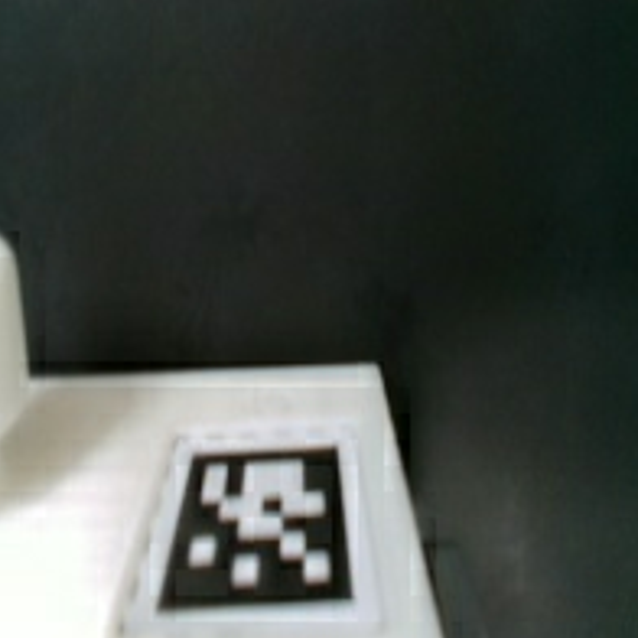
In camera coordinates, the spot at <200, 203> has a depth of nine centimetres.
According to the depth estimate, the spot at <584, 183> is nine centimetres from the camera.
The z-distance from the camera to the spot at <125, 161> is eight centimetres.
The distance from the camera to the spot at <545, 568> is ten centimetres.
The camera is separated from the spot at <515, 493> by ten centimetres.
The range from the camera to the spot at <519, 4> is eight centimetres.
